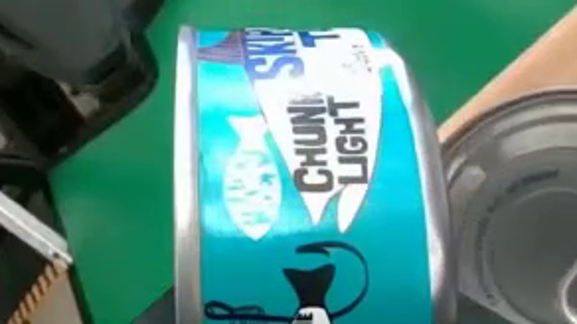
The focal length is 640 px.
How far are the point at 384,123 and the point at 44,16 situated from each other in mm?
90

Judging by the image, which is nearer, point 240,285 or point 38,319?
point 240,285

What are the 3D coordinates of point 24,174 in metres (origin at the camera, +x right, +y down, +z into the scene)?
(-0.293, 0.014, 0.700)

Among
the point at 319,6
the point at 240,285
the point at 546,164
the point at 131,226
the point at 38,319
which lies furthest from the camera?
the point at 38,319

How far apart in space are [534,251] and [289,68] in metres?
0.105

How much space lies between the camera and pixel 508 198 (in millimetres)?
172

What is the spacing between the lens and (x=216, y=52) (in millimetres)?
95

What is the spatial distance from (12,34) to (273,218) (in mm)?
98

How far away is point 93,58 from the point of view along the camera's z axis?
0.454 feet

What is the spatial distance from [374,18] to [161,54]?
0.762 feet

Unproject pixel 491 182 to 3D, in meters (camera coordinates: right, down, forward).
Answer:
(0.054, 0.006, 0.175)

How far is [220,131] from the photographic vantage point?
0.084 metres

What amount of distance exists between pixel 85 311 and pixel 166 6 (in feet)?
1.022

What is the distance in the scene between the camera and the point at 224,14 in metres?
0.529

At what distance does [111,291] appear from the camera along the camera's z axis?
608 mm

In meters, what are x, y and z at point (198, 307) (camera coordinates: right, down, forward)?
(-0.011, 0.017, 0.076)

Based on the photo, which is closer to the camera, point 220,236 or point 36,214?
point 220,236

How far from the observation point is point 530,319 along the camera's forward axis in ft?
0.552

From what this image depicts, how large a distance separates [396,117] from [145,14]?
1.773 feet

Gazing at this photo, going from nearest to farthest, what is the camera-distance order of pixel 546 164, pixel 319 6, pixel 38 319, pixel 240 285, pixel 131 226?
pixel 240 285, pixel 546 164, pixel 319 6, pixel 131 226, pixel 38 319

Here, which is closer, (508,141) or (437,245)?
(437,245)

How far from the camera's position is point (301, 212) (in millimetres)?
79

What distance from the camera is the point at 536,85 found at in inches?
7.95
